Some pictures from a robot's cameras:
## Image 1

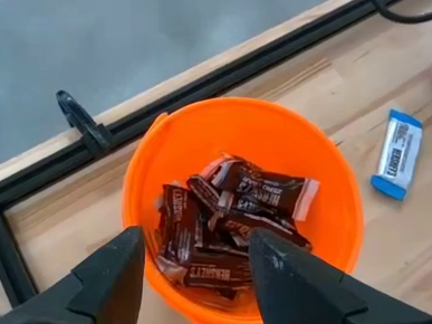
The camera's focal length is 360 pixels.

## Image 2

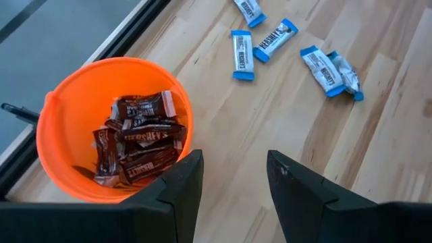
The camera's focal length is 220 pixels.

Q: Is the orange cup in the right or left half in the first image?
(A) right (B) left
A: (A)
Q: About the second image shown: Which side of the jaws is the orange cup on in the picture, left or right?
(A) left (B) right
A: (A)
